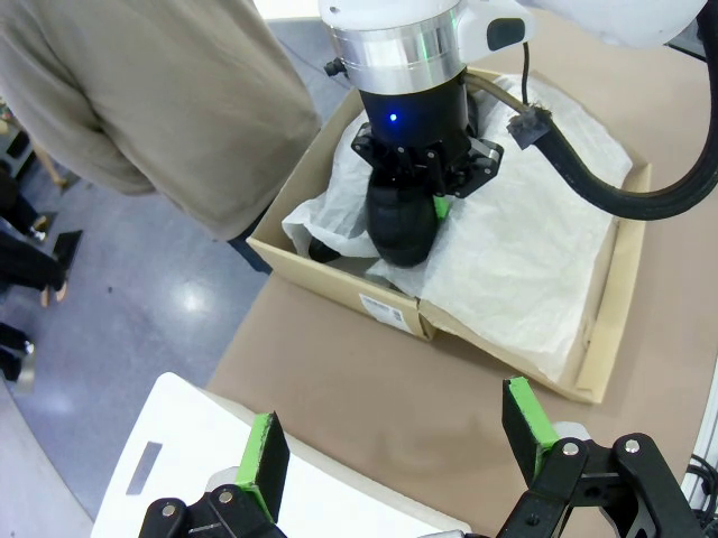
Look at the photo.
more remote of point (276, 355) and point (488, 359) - Point (276, 355).
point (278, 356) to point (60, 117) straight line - 0.442 m.
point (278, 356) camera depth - 0.513 m.
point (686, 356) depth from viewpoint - 0.375 m.
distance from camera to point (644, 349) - 0.397 m.
